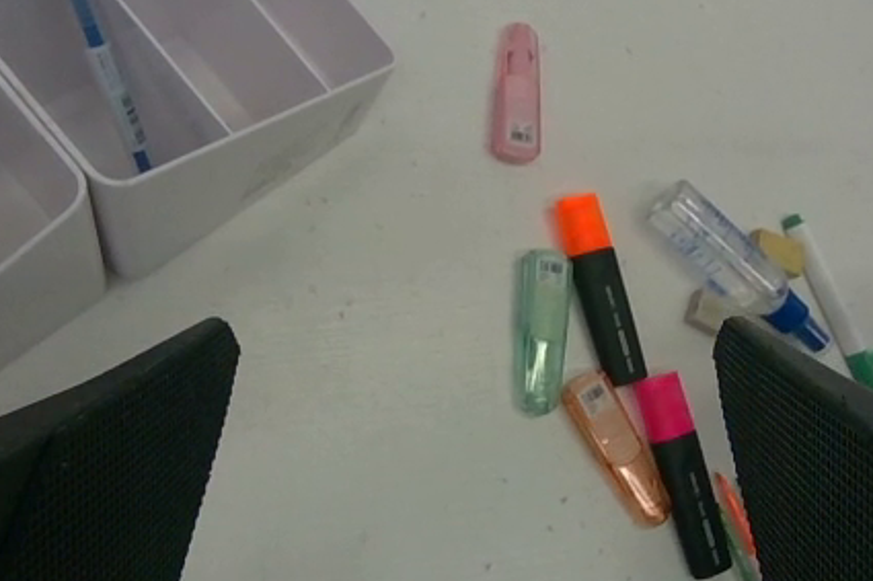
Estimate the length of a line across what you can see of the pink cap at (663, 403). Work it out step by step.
Real size ≈ 3.4 cm
Edges: (655, 375), (673, 439)
Size in pixels = √((673 - 655)² + (439 - 375)²) = 66 px
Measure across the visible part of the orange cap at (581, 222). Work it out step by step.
Real size ≈ 3.1 cm
Edges: (574, 195), (589, 250)
Size in pixels = √((589 - 574)² + (250 - 195)²) = 57 px
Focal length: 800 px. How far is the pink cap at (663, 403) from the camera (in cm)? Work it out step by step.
Depth = focal length × real size / size in pixels = 800 × 3.4 / 66 = 41.2 cm
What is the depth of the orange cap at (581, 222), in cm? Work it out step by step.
Depth = focal length × real size / size in pixels = 800 × 3.1 / 57 = 43.5 cm
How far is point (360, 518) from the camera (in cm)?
36.7
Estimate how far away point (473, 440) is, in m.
0.395
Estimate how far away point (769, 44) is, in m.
0.546
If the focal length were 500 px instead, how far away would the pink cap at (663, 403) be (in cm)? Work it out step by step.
Depth = focal length × real size / size in pixels = 500 × 3.4 / 66 = 25.8 cm
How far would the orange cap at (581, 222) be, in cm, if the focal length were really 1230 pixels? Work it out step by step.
Depth = focal length × real size / size in pixels = 1230 × 3.1 / 57 = 66.9 cm
